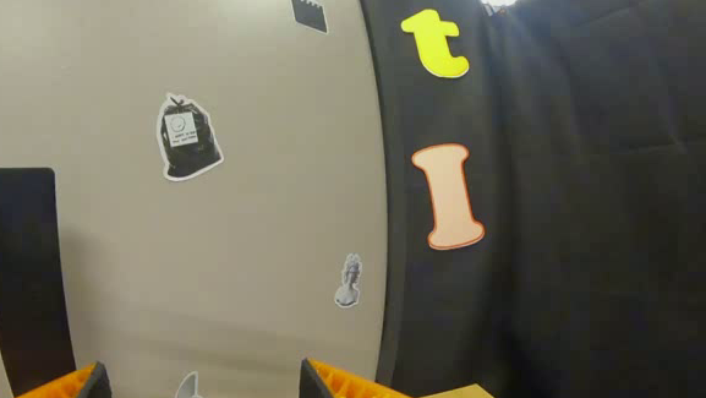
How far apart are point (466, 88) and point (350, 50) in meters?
0.808

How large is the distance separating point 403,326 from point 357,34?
0.763m

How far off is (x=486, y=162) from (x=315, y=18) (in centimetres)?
80.7

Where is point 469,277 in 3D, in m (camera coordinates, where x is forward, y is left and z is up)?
(0.938, -0.303, -0.212)

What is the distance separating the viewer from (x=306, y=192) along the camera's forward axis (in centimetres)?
27.6

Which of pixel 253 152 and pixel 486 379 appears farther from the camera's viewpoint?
pixel 486 379

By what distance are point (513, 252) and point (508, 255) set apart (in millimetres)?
15

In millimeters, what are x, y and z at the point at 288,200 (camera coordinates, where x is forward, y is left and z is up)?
(261, 44, -1)

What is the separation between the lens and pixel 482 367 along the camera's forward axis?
93.2cm

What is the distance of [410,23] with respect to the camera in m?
1.048

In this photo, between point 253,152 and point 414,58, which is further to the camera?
point 414,58

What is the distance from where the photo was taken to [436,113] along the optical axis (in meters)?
1.000

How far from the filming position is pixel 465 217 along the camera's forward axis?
3.143 feet

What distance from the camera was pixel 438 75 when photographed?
102.7 centimetres

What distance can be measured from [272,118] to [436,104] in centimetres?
83.5

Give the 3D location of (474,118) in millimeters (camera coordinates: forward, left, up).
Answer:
(1017, -344, 235)

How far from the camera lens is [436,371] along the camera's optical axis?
2.957 feet

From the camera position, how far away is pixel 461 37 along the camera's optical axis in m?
1.072

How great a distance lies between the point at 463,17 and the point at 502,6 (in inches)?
6.03

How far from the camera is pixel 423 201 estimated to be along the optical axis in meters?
0.946

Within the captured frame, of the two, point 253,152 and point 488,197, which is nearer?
point 253,152
